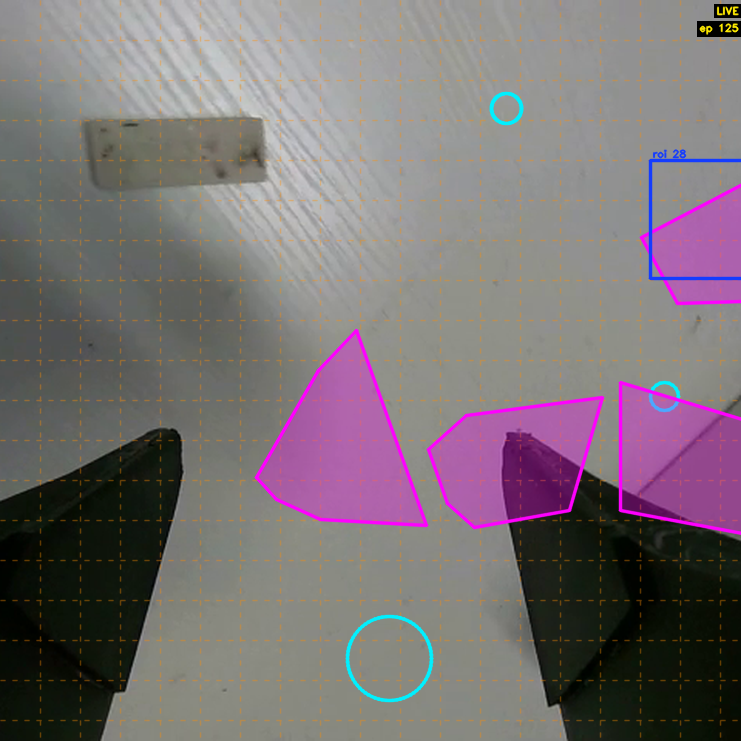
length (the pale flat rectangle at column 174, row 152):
58 mm
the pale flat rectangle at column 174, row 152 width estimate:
22 mm
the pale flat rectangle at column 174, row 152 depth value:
200 mm
